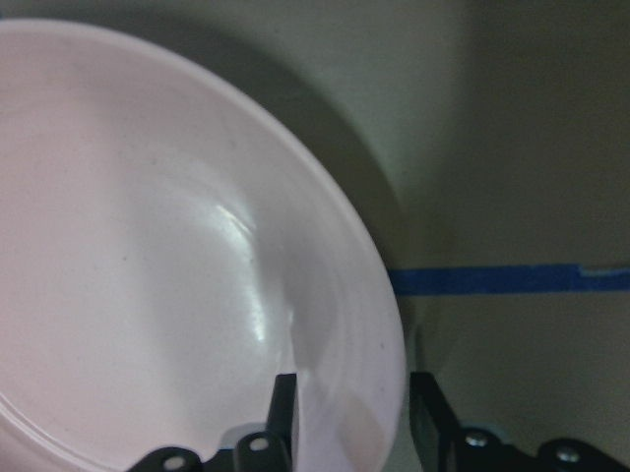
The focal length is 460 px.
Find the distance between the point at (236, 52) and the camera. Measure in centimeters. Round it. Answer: 13
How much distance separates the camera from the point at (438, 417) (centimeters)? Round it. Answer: 13
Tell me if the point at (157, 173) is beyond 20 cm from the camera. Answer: Nope
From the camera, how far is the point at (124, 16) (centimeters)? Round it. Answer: 14
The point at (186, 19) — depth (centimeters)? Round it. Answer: 13
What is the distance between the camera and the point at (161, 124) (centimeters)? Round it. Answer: 14
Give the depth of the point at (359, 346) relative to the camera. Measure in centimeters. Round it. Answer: 15
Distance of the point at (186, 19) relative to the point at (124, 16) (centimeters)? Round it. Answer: 2
